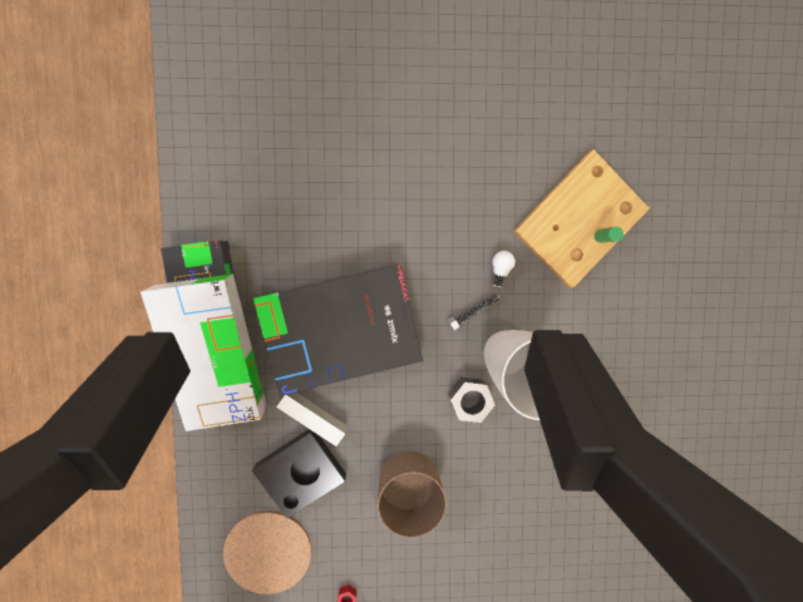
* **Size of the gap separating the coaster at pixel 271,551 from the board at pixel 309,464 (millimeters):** 6
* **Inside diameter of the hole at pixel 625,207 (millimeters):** 13
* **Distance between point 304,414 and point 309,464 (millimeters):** 62
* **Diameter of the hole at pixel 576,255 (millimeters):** 13
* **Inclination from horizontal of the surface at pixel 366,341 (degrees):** 0
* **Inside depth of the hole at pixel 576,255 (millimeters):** 6
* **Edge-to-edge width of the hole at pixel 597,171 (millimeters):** 12
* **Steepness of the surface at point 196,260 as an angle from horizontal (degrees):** 0
